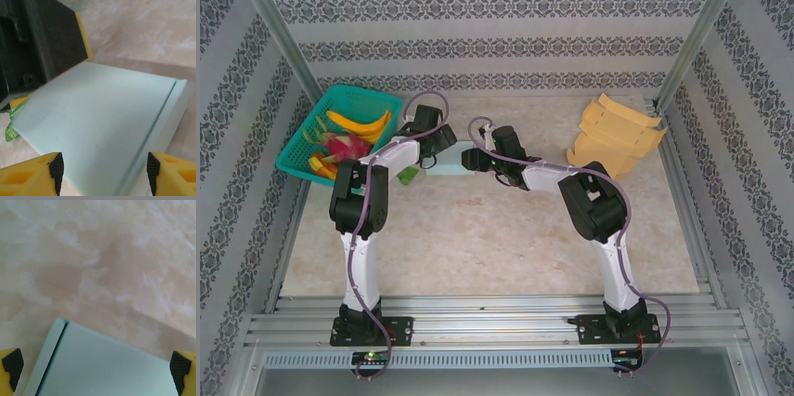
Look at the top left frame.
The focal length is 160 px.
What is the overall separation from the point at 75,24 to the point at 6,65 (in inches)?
2.17

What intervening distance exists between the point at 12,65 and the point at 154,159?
0.089 m

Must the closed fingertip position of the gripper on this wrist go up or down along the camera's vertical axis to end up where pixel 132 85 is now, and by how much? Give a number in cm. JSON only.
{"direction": "up", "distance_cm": 4.7}

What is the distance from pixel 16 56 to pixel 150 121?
0.307ft

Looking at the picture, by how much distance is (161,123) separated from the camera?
106mm

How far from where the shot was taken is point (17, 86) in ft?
0.286

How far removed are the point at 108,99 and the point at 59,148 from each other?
0.060m

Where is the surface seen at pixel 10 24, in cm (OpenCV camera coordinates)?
(-4.9, -4.1, 9.2)

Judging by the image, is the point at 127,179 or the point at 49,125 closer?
the point at 127,179

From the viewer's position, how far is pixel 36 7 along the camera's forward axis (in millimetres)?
94

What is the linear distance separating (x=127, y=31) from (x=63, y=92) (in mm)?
133

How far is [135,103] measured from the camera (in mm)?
123

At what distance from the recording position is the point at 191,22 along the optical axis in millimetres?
179

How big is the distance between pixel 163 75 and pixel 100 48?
0.113m

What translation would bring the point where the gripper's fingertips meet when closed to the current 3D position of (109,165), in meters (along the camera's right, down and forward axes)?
(0.003, 0.011, 0.020)

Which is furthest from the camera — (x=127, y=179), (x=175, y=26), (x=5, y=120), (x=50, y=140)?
(x=5, y=120)

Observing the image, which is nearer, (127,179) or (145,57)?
(127,179)

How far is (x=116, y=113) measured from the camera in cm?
12.8

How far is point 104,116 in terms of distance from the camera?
0.133m

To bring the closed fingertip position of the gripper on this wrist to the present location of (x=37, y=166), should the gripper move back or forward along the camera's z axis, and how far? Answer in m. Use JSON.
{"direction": "back", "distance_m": 0.019}

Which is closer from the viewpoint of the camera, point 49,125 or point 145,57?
point 49,125

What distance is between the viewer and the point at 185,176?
2.71 inches

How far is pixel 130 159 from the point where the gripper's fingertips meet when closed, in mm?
23

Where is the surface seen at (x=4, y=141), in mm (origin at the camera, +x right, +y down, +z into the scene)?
(-155, 72, 269)

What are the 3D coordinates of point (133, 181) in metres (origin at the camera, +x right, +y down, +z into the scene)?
(0.023, 0.053, 0.099)

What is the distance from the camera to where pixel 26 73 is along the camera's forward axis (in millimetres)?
94

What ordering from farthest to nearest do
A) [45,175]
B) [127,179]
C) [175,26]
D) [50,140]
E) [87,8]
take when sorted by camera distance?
[87,8] → [175,26] → [50,140] → [127,179] → [45,175]
